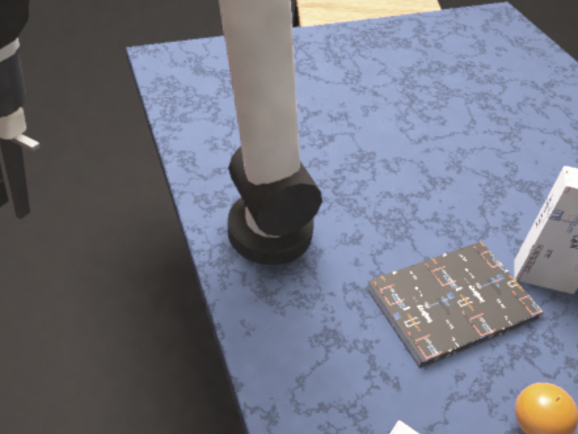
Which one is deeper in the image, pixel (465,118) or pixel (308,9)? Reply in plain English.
Pixel (308,9) lies farther out.
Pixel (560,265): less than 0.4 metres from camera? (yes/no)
No
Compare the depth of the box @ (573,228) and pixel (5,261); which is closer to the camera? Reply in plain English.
The box @ (573,228) is in front.
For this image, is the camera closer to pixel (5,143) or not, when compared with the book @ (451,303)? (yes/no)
Yes
